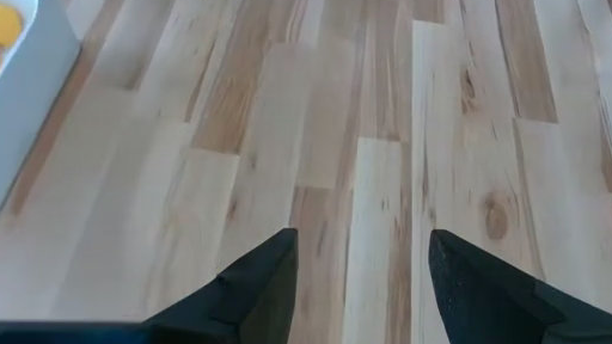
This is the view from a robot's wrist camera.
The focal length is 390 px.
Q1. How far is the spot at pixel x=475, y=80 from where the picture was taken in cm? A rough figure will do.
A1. About 35 cm.

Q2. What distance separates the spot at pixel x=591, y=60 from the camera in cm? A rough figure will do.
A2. About 37 cm.

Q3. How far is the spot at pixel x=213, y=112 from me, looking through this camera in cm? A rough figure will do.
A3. About 32 cm.

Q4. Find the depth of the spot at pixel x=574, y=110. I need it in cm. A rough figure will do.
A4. About 33 cm.

